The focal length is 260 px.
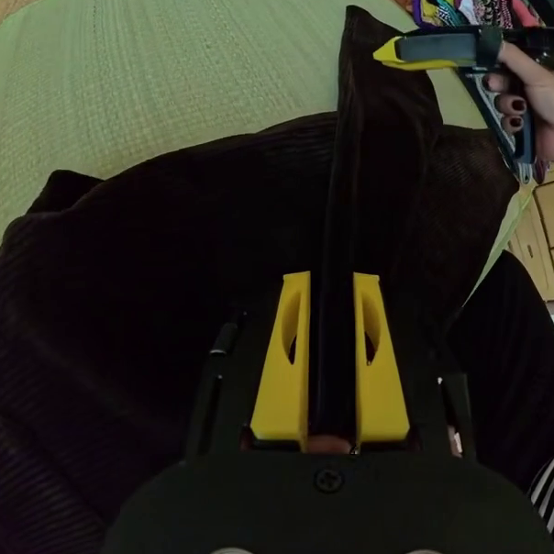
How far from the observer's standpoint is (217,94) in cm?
23.0

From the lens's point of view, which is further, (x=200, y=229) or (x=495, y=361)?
(x=495, y=361)

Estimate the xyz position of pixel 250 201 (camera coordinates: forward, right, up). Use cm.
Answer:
(20.3, -2.2, 6.0)

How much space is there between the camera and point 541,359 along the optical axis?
251mm

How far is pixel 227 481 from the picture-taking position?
48 millimetres

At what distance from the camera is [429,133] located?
0.305m

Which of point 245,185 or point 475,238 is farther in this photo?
point 475,238

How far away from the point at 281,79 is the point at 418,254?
26.6 centimetres

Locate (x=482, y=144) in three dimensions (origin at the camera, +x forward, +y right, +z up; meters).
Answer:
(0.399, 0.433, 0.302)

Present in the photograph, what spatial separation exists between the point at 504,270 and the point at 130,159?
1.785 ft

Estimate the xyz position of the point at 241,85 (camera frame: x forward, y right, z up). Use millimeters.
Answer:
(241, -48, 208)

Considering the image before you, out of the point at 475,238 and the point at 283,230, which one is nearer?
the point at 283,230

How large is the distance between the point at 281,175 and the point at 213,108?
0.108m

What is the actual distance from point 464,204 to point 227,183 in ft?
1.137

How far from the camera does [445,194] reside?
30.0 centimetres

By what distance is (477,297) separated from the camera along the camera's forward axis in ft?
1.025

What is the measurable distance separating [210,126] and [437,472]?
0.925ft

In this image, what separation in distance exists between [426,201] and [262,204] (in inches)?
8.53

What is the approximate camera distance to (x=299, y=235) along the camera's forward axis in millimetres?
213

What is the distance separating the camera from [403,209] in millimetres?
258

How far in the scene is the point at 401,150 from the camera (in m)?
0.270
